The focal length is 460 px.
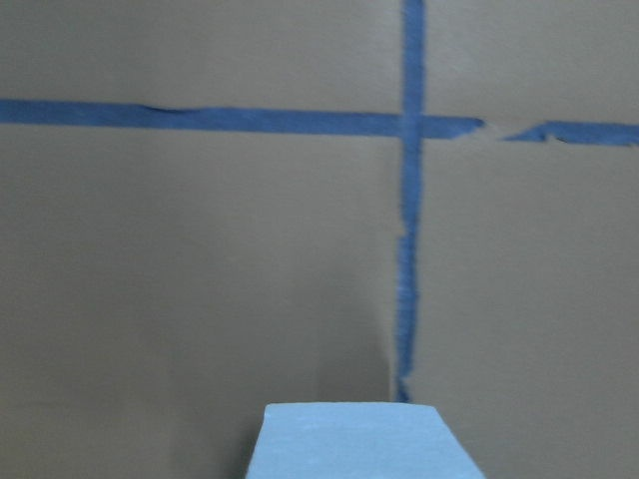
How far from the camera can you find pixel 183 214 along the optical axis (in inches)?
7.50

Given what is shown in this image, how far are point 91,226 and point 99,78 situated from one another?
0.061 meters

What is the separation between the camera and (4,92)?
187mm

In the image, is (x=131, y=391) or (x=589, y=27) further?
(x=589, y=27)

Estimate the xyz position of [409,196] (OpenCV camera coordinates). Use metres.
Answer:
(0.038, -0.020, 0.199)

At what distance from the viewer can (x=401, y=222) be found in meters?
0.198

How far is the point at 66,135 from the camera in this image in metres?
0.188

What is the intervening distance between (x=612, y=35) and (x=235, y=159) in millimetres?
180

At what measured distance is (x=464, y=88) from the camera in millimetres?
203

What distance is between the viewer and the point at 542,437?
19.8cm

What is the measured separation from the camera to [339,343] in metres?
0.193

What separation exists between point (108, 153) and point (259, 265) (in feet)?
0.251

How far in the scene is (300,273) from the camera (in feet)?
0.634

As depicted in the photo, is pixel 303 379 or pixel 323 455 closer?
pixel 323 455

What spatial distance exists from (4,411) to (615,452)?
25.4 cm

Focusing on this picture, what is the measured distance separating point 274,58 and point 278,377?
5.26 inches

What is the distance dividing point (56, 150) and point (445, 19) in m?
0.174

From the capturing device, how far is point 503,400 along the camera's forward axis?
198 mm

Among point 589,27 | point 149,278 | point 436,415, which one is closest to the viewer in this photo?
point 436,415

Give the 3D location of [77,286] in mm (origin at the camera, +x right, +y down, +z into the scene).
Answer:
(-97, 18, 186)

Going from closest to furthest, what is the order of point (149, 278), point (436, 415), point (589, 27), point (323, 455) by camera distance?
point (323, 455), point (436, 415), point (149, 278), point (589, 27)

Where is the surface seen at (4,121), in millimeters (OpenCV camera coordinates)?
(-127, -49, 186)
